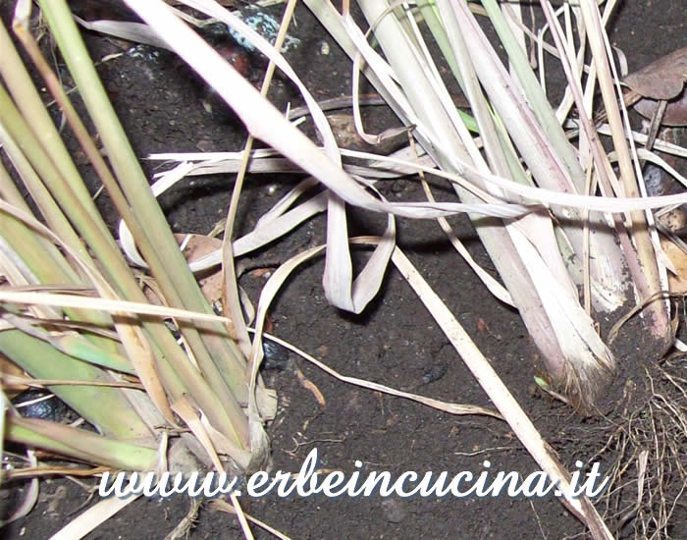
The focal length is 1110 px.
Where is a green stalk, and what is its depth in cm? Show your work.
Pixel: (79, 445)
Edge pixels: (5, 427), (154, 462)
Apparent size = sqrt((154 - 5)^2 + (462 - 427)^2) = 153 px
Physical size: about 5.9 cm
Distance from the camera = focal length * physical size / apparent size = 1110 * 5.9 / 153 = 42.8 cm
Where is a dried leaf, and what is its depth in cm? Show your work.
Pixel: (660, 77)
Edge pixels: (633, 90), (686, 64)
Apparent size = sqrt((686 - 633)^2 + (90 - 64)^2) = 59 px
Physical size: about 2.8 cm
Distance from the camera = focal length * physical size / apparent size = 1110 * 2.8 / 59 = 52.7 cm
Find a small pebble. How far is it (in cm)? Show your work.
Pixel: (41, 405)
Edge pixels: (12, 400), (68, 411)
Apparent size = sqrt((68 - 12)^2 + (411 - 400)^2) = 57 px
Physical size: about 2.5 cm
Distance from the camera = focal length * physical size / apparent size = 1110 * 2.5 / 57 = 48.7 cm
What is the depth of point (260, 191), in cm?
50.8
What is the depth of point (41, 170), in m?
0.375
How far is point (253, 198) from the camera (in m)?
0.507
